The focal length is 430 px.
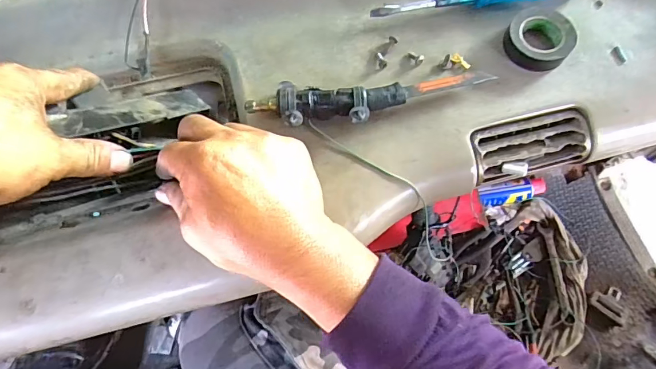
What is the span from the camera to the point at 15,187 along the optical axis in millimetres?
232

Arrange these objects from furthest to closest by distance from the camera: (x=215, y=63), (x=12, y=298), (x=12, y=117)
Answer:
(x=215, y=63) > (x=12, y=298) > (x=12, y=117)

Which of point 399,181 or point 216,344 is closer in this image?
point 399,181

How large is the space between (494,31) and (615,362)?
2.277 ft

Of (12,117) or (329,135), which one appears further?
(329,135)

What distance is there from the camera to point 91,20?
36.7cm

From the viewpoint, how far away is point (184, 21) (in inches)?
14.95

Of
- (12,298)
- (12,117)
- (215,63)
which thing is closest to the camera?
(12,117)

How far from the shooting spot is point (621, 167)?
4.556 feet

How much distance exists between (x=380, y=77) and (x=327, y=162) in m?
0.09

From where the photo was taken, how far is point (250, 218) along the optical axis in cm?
26.2

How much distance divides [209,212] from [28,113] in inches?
4.42

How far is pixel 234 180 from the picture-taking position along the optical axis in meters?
0.27

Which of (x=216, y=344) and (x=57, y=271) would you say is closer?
(x=57, y=271)

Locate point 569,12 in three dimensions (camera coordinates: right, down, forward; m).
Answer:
(0.217, -0.155, 0.374)

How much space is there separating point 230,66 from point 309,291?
0.22m

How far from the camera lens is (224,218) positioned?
0.26 metres

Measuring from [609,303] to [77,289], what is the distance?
2.911 ft

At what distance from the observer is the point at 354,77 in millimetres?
363

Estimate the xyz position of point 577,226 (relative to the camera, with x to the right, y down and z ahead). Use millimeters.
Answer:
(510, 84, 870)

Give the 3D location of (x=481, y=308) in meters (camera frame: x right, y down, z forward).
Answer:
(0.300, 0.241, 0.840)

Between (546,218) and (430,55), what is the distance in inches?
24.68

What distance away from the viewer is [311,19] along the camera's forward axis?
1.256 feet
